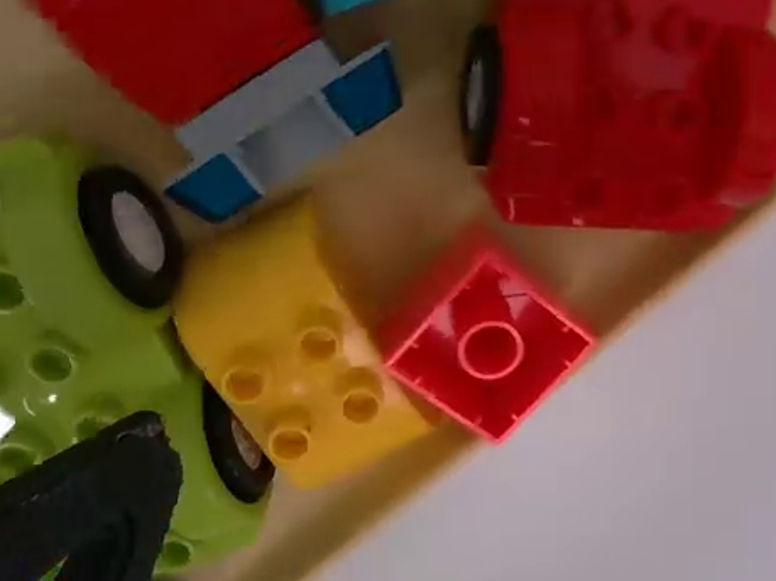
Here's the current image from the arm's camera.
**Question:** In the camera's view, should the gripper head left or right to get from the yellow block at (266, 325) to the car at (628, 90)?
[A] right
[B] left
**Answer:** A

**Question:** The arm sets a ruler down so it separates the car at (628, 90) from the yellow block at (266, 325). Which side of the ruler is the car at (628, 90) on in the image, left or right?
[A] left
[B] right
**Answer:** B

